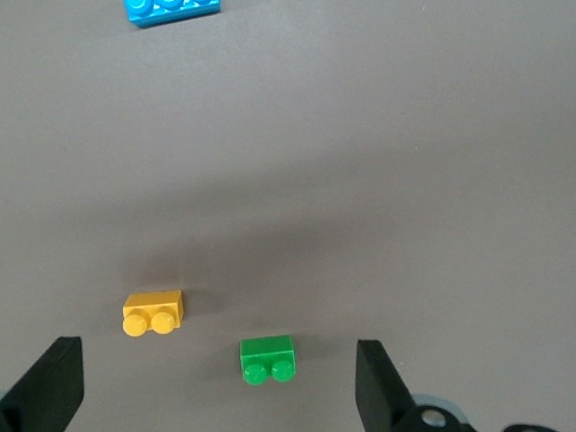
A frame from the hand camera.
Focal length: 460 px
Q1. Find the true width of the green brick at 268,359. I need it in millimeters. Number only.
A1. 64

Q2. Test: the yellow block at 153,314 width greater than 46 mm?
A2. Yes.

